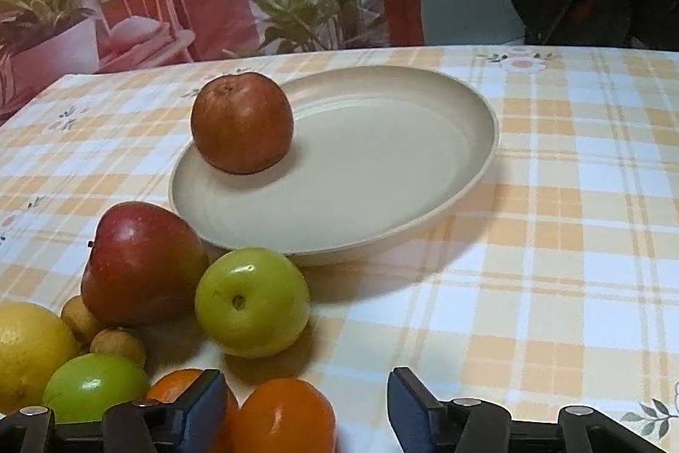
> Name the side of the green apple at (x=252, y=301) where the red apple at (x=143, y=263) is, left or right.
Left.
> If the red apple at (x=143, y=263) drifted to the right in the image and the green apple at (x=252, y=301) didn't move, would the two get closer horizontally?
Yes.
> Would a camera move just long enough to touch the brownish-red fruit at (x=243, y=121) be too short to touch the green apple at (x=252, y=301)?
No.
